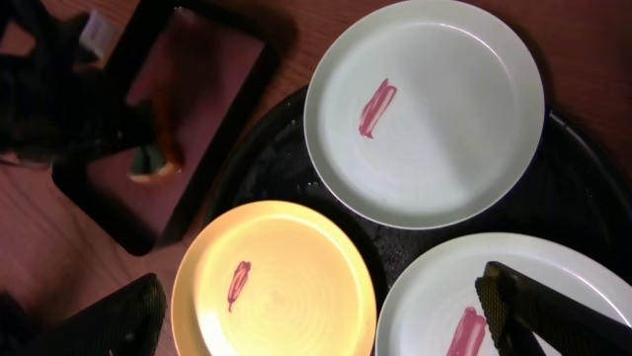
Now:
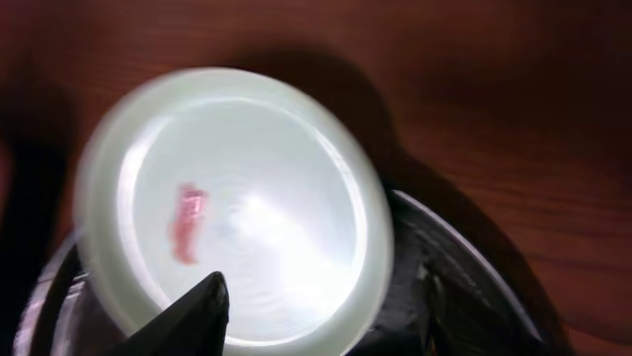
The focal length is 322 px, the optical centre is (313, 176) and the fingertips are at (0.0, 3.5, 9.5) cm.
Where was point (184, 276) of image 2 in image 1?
[357, 151]
